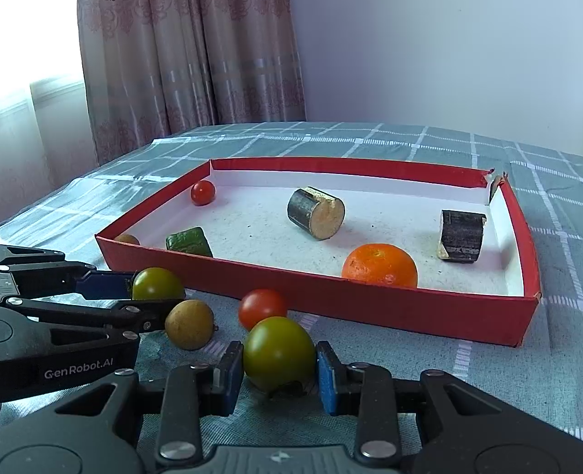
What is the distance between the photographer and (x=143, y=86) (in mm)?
970

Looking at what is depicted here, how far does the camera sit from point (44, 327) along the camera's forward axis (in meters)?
0.112

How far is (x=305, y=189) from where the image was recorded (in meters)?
0.283

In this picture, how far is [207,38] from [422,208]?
1.092m

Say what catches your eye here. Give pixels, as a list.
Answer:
- desk (579, 329)

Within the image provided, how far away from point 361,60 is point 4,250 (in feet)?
4.305

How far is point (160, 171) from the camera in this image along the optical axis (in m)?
0.518

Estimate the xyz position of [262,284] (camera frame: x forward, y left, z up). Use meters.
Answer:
(0.201, 0.017, -0.028)

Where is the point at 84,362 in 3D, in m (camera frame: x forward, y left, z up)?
(0.115, 0.085, -0.050)

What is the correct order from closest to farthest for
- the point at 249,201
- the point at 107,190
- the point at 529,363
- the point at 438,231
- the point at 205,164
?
1. the point at 529,363
2. the point at 438,231
3. the point at 249,201
4. the point at 205,164
5. the point at 107,190

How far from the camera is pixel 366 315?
18.6cm

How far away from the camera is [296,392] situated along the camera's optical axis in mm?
136

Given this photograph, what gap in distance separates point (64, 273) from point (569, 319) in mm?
328

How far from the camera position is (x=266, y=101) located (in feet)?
4.461

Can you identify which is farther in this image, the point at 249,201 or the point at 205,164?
the point at 205,164

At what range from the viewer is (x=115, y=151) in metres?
0.953

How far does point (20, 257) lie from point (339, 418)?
20.5cm

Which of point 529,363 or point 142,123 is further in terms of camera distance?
point 142,123
